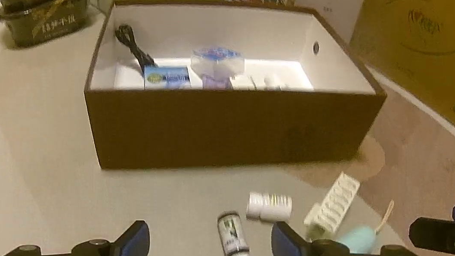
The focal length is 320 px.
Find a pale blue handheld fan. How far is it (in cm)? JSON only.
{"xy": [359, 236], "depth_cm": 31.6}
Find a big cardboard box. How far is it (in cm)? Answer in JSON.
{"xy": [443, 5], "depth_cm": 43.5}
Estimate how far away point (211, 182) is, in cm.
38.3
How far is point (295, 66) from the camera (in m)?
0.579
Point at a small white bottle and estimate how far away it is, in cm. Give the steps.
Pixel: (269, 206)
Edges: (246, 205), (291, 210)
Size in the image = √((291 − 246)² + (210 − 205)²) = 45 px
True size ≈ 4.9 cm
Distance = focal length × true size ÷ size in the image = 320 × 4.9 ÷ 45 = 34.8 cm
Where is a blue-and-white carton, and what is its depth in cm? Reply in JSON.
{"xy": [168, 77], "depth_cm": 44.4}
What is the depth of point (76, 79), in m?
0.492
